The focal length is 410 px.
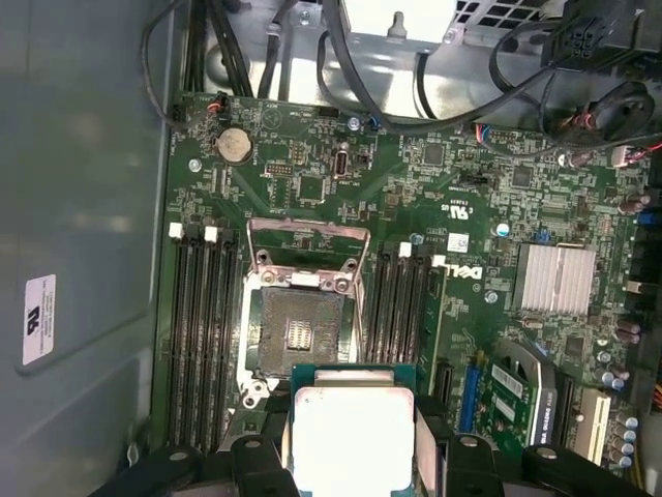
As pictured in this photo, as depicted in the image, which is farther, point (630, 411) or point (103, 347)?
point (630, 411)

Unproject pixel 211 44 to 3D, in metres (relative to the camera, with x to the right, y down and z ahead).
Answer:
(-0.077, -0.135, 0.263)

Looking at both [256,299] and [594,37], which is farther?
[256,299]

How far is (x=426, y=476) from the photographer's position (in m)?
0.122

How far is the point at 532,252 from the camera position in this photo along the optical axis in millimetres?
256

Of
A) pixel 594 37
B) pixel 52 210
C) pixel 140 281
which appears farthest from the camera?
pixel 140 281

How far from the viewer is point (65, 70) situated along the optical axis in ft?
0.468

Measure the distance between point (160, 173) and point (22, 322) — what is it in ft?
0.431

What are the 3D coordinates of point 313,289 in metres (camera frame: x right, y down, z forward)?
(-0.011, 0.023, 0.258)

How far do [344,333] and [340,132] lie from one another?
5.03 inches

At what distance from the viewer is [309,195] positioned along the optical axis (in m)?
0.258

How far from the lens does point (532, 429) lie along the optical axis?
0.201m

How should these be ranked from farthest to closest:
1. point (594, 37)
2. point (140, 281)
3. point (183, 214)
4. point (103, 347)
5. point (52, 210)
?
point (183, 214), point (140, 281), point (103, 347), point (594, 37), point (52, 210)

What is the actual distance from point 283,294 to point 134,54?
0.152 m

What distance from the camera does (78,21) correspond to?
14.8cm

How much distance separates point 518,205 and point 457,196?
41 millimetres

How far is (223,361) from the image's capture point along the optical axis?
263 mm

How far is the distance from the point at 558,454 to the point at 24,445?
17.4cm

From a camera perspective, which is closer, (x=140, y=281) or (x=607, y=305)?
(x=140, y=281)

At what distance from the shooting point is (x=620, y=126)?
25.9cm

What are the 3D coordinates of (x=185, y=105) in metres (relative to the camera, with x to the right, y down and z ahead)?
(-0.089, -0.091, 0.250)

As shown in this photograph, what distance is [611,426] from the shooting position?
276 millimetres

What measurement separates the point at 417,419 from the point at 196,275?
0.560 feet
